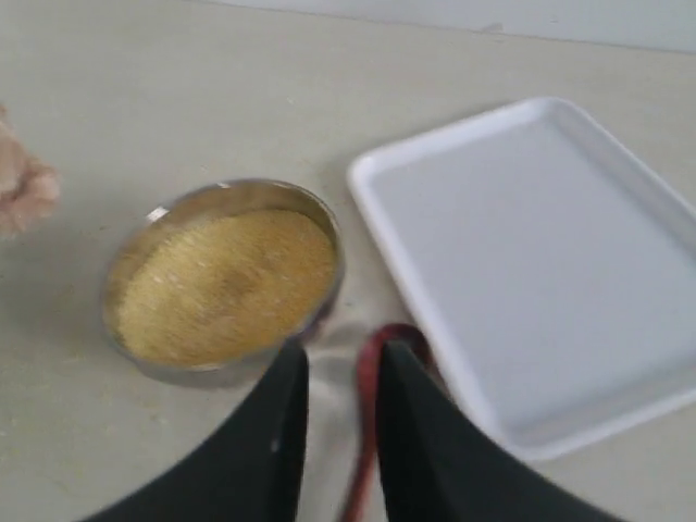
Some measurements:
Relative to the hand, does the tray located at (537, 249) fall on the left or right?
right
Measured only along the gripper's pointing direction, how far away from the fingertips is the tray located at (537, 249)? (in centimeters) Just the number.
23.7
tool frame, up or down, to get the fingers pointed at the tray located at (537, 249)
down
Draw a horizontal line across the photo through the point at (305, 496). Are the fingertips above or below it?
above
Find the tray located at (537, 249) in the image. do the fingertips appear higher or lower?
lower
